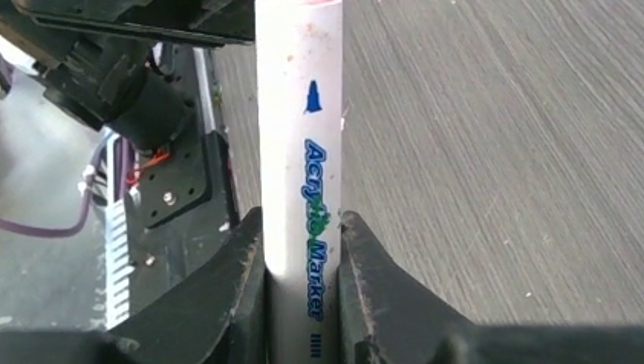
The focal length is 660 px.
In the comparison between pixel (571,292) and pixel (276,271), the closer to the camera is pixel (276,271).
In the comparison between pixel (240,143) and pixel (614,103), the closer to the camera is pixel (614,103).
In the comparison between pixel (57,6) and pixel (242,162), the closer to the camera is pixel (57,6).
The distance separating pixel (57,6) and pixel (479,211) is roughly 31 centimetres.
Measured point to point, pixel (614,103) and pixel (240,143) are 29 centimetres apart.
In this image, the depth of pixel (479,211) is roughly 41 centimetres.
distance from pixel (276,271) to pixel (242,162) is roughly 44 centimetres
